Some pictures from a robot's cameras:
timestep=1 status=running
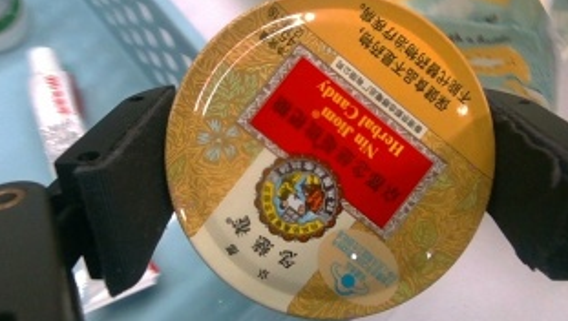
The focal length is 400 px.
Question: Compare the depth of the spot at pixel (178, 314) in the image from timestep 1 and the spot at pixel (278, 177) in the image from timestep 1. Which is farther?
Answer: The spot at pixel (178, 314) in the image from timestep 1.

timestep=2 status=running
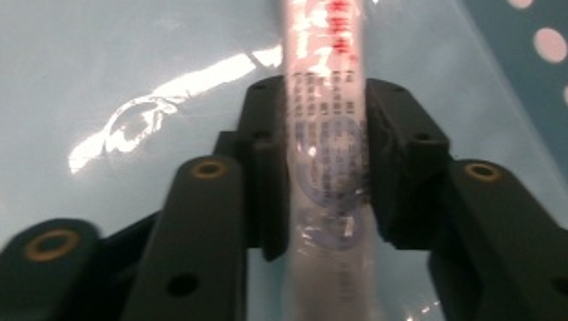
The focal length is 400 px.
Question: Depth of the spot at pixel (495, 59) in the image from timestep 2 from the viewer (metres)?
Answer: 0.107 m.

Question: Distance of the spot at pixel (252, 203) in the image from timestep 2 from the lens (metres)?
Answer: 0.079 m.

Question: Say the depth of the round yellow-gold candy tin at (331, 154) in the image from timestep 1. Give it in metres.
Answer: 0.074 m.

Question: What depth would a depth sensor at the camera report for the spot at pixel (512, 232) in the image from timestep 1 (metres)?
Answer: 0.075 m.

